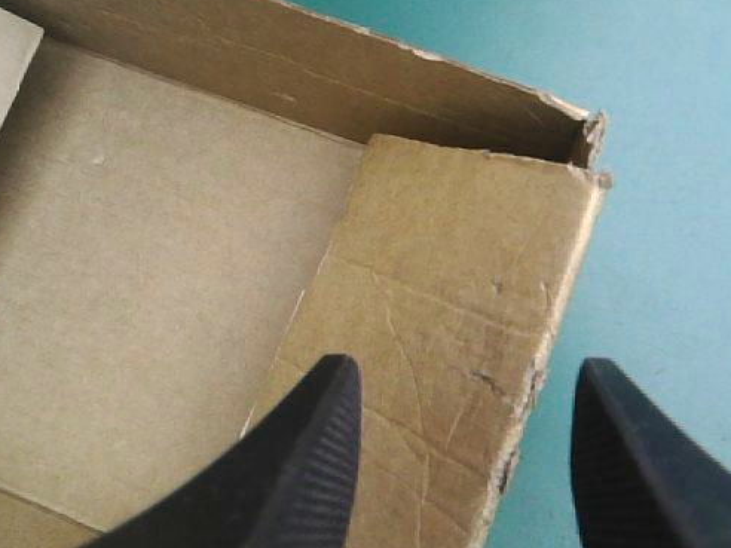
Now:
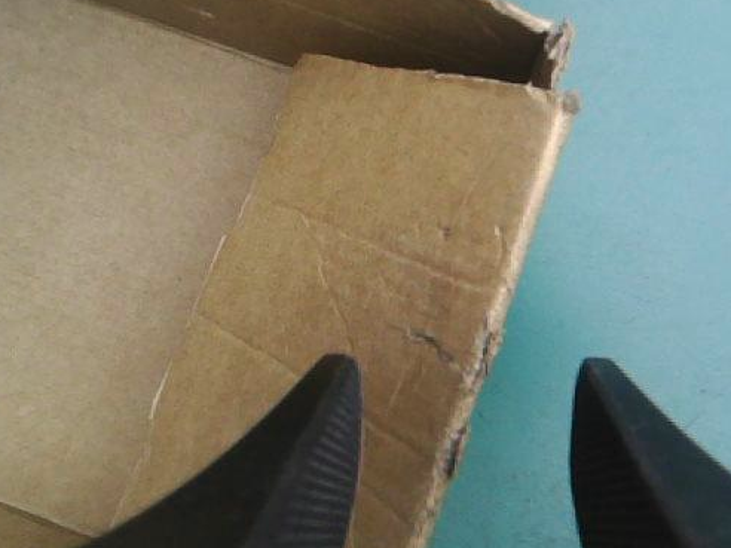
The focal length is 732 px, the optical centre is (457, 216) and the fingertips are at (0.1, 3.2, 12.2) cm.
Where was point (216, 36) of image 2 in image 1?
[295, 116]
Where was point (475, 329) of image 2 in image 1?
[524, 368]
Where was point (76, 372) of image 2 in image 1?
[164, 411]
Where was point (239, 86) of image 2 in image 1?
[313, 160]
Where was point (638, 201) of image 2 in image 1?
[664, 263]
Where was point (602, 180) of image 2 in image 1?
[633, 244]
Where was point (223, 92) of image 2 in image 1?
[298, 165]
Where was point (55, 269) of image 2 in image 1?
[149, 319]
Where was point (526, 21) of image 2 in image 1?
[567, 111]
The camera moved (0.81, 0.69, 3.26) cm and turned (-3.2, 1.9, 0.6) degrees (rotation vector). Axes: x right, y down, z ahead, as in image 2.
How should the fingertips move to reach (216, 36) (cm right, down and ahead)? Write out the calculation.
Match in image 1: (295, 116)
Lens distortion: small
With the camera's turn undone = (295, 116) rotated by (3.2, -1.9, -0.6) degrees = (266, 75)
Disparity in x = 266 - 216 = 50 px
Pixels from centre = 266 - 457 = -191 px
Depth = (focal length * move right - pixels from centre * move ahead) / disparity = (732 * 0.81 - (-191) * 3.26) / 50 = (592.92 - (-622.66)) / 50 = 1215.58 / 50 = 24.3 cm
Right of the camera = (x - centre x) * depth / focal length = (216 - 457) * 24.3 / 732 = -8.0 cm
Down from the camera = (y - centre y) * depth / focal length = (36 - 216) * 24.3 / 732 = -6.0 cm
From the fingertips = (right, down, depth) - fingertips = (-8.0, -6.0, 24.3) - (0.1, 3.2, 12.2) = (-8.1, -9.2, 12.1) cm
Between the fingers? no
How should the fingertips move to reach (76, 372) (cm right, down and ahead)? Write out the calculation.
Match in image 1: (164, 411)
Lens distortion: small
With the camera's turn undone = (164, 411) rotated by (3.2, -1.9, -0.6) degrees = (141, 373)
Disparity in x = 141 - 76 = 65 px
Pixels from centre = 141 - 457 = -316 px
Depth = (focal length * move right - pixels from centre * move ahead) / disparity = (732 * 0.81 - (-316) * 3.26) / 65 = (592.92 - (-1030.16)) / 65 = 1623.08 / 65 = 25.0 cm
Right of the camera: about -12.9 cm
Down from the camera: about 5.2 cm
From the fingertips = (right, down, depth) - fingertips = (-12.9, 5.2, 25.0) - (0.1, 3.2, 12.2) = (-13.0, 2.0, 12.8) cm
Between the fingers? no
